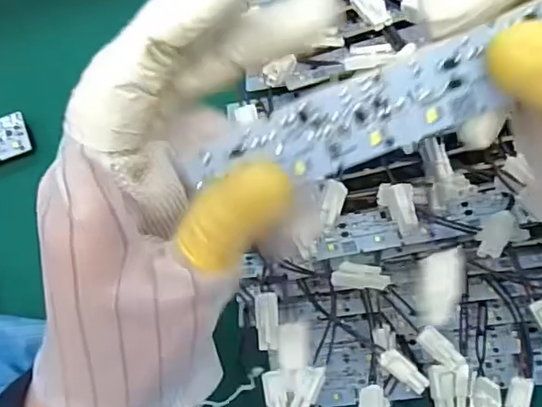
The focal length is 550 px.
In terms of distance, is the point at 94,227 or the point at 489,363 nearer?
the point at 94,227

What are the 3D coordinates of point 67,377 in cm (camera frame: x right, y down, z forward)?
(-6.3, 5.4, 16.7)

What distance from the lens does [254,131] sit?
0.160 metres

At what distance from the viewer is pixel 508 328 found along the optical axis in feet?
0.974

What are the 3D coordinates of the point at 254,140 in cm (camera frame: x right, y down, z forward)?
(-0.5, -1.8, 16.1)

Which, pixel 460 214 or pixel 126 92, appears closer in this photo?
pixel 126 92

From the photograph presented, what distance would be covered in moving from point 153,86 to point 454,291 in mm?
108

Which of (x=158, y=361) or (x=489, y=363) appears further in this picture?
(x=489, y=363)

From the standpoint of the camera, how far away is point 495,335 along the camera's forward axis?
0.298 m

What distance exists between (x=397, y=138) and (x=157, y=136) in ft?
0.230

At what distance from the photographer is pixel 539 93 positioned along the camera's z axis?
5.69 inches

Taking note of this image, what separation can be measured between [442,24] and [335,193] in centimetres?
12.2

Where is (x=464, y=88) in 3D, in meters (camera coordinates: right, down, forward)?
(0.054, -0.032, 0.156)

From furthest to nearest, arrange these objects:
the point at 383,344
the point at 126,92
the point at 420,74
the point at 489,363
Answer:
the point at 489,363
the point at 383,344
the point at 420,74
the point at 126,92

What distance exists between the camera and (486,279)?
294mm

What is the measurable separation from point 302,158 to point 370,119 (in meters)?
0.023

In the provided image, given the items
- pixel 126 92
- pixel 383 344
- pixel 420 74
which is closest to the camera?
pixel 126 92

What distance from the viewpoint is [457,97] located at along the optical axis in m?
0.157

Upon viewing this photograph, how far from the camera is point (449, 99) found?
0.515 ft

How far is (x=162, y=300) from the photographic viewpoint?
5.93 inches

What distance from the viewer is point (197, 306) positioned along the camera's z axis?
15.7 cm

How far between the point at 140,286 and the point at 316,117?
0.069 meters
